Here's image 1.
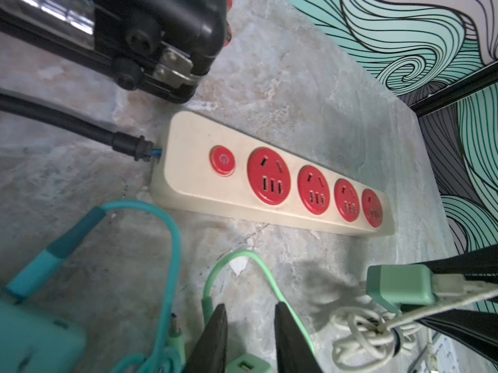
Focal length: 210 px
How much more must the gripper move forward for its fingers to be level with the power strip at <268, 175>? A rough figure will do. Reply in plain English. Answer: About 0.07 metres along the axis.
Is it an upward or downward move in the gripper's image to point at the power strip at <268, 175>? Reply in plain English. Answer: That's a move up.
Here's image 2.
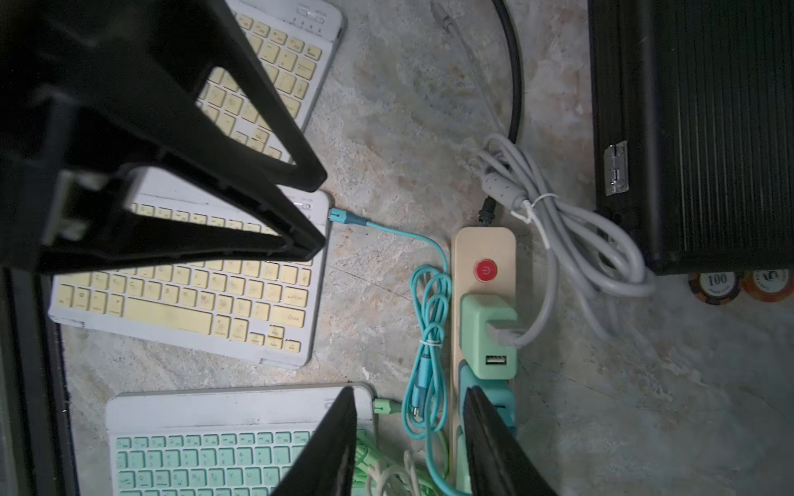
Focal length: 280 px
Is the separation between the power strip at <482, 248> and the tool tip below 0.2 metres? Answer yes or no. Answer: Yes.
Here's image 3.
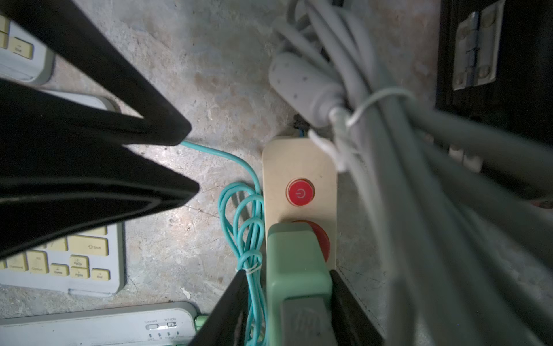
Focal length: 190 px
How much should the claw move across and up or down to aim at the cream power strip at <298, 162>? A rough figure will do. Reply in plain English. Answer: Needs 0.01 metres right and 0.04 metres up to point at the cream power strip at <298, 162>.
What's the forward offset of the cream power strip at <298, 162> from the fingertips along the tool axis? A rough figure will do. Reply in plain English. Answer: 0.05 metres along the approach axis.
